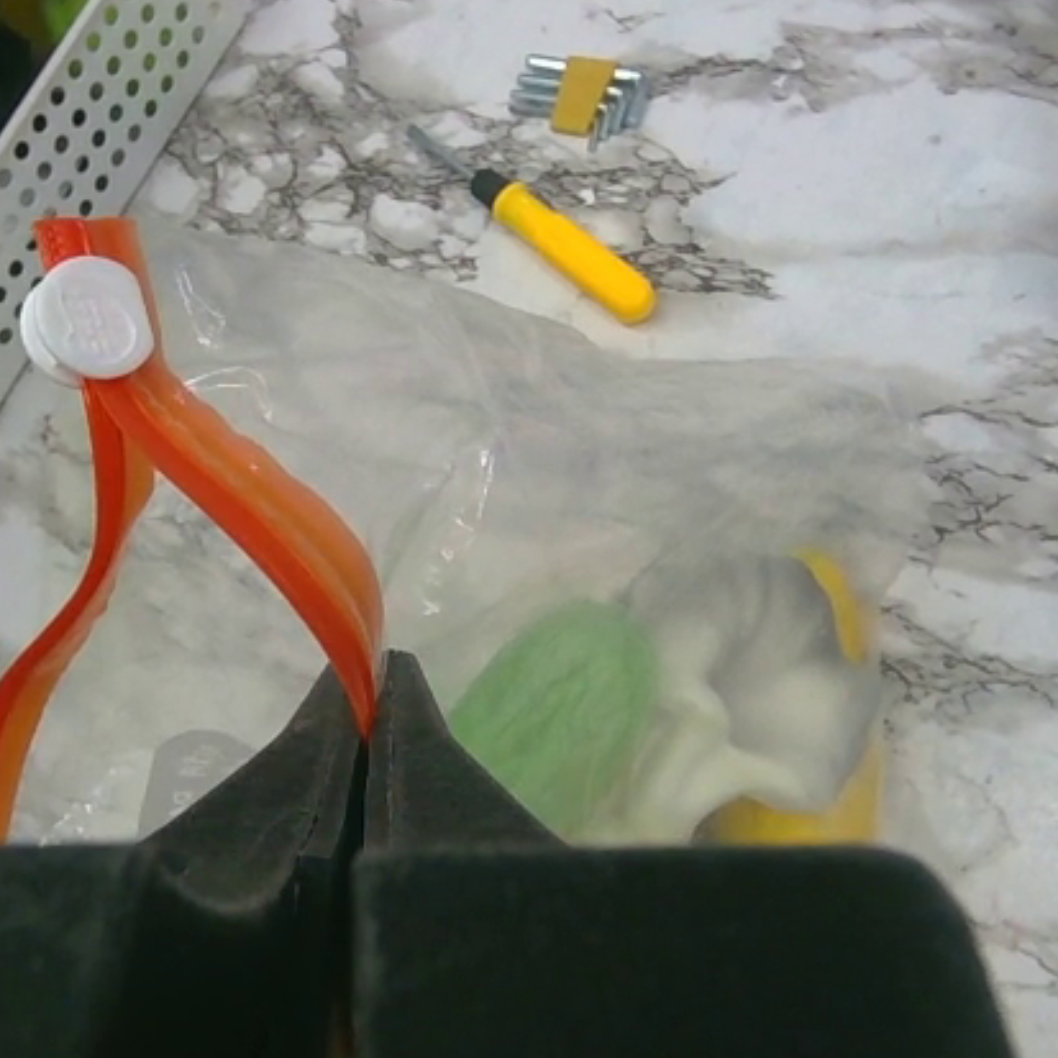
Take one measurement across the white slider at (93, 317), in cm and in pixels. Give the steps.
Real size ≈ 1.4 cm
Edge pixels: (21, 339), (144, 303)
Apparent size = √((144 − 21)² + (339 − 303)²) = 128 px
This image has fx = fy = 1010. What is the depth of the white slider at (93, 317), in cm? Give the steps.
Distance = focal length × real size / apparent size = 1010 × 1.4 / 128 = 11.0 cm
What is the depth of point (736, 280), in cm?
38.4
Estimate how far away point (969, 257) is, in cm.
35.4
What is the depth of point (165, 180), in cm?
51.1
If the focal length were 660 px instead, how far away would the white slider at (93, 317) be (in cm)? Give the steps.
Distance = focal length × real size / apparent size = 660 × 1.4 / 128 = 7.2 cm
